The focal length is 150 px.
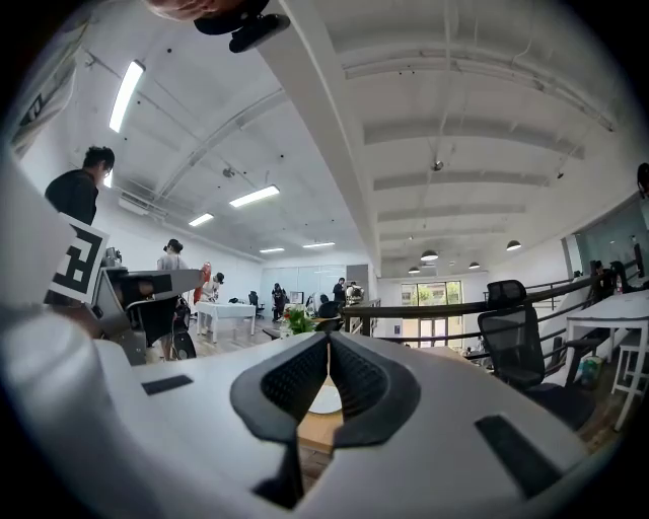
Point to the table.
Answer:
(314, 433)

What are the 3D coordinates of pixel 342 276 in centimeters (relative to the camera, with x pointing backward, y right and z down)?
(-614.7, 58.4, 76.3)

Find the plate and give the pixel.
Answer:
(322, 396)

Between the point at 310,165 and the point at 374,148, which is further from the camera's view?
the point at 310,165

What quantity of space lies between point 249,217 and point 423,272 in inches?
297.92

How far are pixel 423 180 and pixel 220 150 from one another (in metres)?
4.484

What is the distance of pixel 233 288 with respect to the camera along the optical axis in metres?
5.809

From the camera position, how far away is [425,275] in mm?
6320

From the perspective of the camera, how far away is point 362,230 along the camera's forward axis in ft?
8.111

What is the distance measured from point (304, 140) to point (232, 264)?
18.535ft

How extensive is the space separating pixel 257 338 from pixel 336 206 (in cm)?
429.7

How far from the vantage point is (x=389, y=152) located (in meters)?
2.562

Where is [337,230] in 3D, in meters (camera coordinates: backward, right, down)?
(-6.091, 0.376, -1.078)

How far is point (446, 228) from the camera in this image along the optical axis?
5.002m

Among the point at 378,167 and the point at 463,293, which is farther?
the point at 463,293

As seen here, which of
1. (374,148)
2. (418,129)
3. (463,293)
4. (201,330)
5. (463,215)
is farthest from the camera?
(463,293)

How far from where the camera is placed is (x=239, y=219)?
16.717ft

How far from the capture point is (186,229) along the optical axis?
4.138 meters

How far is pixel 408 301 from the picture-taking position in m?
6.313
